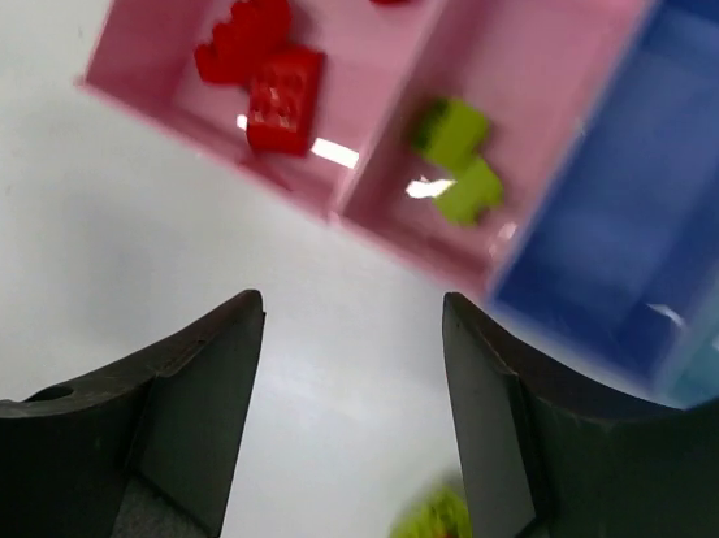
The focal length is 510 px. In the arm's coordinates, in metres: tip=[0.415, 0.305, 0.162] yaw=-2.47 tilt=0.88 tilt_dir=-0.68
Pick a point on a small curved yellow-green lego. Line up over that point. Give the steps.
Small curved yellow-green lego: pixel (441, 517)
Spot straight below the gripper: (426, 267)
Offset right in the picture ≈ 0.012 m
Offset up in the picture ≈ -0.131 m
Picture right, in the arm's axes = (cos(yaw), sin(yaw)) = (cos(-2.47), sin(-2.47)) = (-0.783, -0.622)
Picture up, in the arm's axes = (-sin(yaw), cos(yaw)) = (0.622, -0.783)
Move = offset right · picture right + offset up · picture up = 0.012 · (-0.783, -0.622) + (-0.131) · (0.622, -0.783) = (-0.091, 0.095) m
Goal = tip + move = (0.415, 0.305) + (-0.091, 0.095) = (0.324, 0.400) m
Distance to move = √((-0.091)² + 0.095²) = 0.132 m
Lined up already (within 0.02 m)? 0.132 ≥ 0.02, so no
